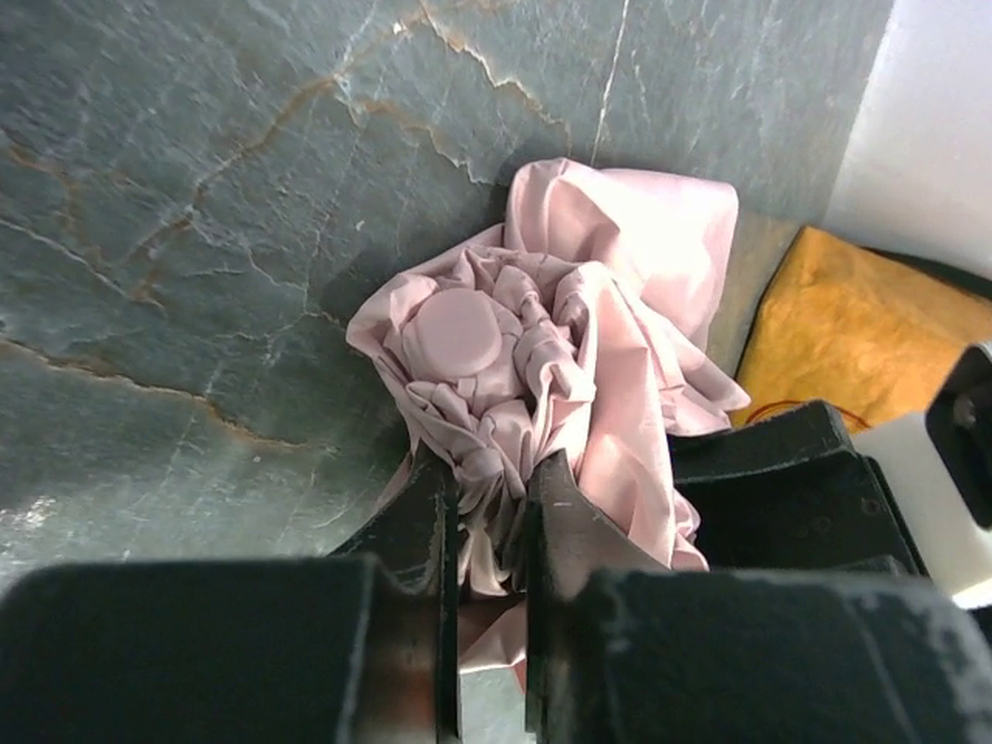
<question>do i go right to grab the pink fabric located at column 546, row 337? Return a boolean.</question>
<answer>true</answer>
